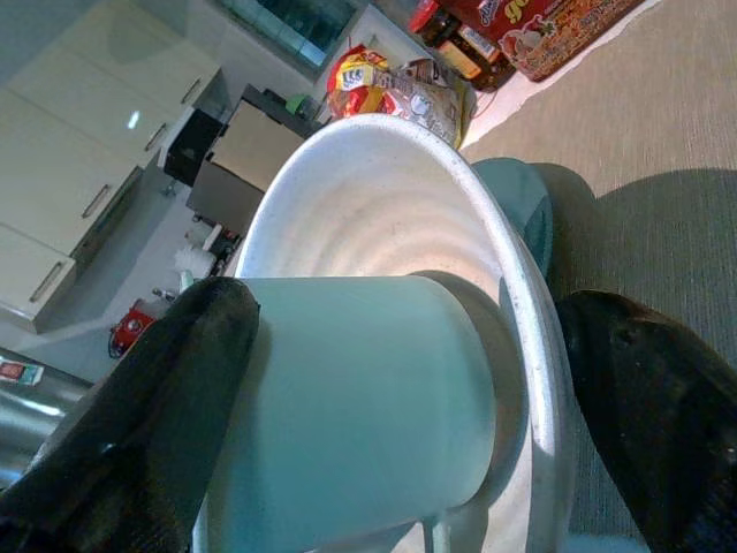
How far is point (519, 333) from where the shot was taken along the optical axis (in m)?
0.080

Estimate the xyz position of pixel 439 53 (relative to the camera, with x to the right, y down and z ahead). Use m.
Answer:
(0.073, -0.218, 0.462)

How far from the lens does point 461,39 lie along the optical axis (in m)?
0.441

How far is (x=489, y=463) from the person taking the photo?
0.384 feet

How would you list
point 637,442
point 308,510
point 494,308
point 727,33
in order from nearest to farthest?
point 637,442 < point 308,510 < point 494,308 < point 727,33

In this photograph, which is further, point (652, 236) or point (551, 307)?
point (652, 236)

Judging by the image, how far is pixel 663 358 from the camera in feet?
0.219

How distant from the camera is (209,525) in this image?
0.273 feet

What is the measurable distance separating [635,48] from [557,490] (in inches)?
12.64

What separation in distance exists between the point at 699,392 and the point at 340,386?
6.5 cm

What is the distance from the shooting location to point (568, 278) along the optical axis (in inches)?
9.60

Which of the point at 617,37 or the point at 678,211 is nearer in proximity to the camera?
the point at 678,211

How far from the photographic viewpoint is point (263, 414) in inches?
3.65

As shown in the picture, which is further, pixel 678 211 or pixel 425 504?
pixel 678 211

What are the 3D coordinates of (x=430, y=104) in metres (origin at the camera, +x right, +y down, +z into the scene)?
(0.063, -0.166, 0.459)

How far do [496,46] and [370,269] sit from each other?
290mm

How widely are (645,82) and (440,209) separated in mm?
207

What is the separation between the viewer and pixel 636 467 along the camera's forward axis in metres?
0.072

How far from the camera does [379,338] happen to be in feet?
0.367

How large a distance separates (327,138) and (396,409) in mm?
87

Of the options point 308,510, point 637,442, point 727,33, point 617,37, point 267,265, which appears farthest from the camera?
point 617,37

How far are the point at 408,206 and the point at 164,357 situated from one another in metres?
0.110

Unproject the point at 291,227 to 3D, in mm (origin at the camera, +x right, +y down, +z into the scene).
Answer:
(-30, -18, 188)
